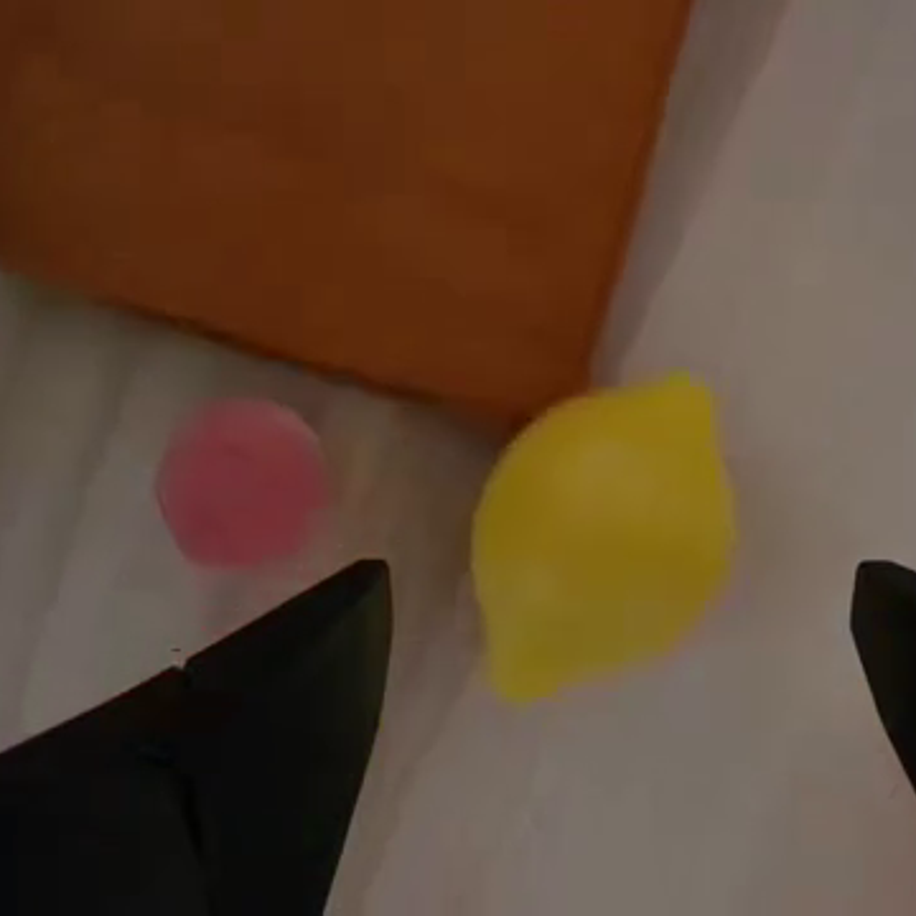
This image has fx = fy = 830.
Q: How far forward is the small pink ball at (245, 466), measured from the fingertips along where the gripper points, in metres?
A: about 0.036m
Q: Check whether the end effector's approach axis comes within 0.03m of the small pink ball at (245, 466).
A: nope
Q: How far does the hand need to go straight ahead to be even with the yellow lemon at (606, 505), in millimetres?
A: about 19mm
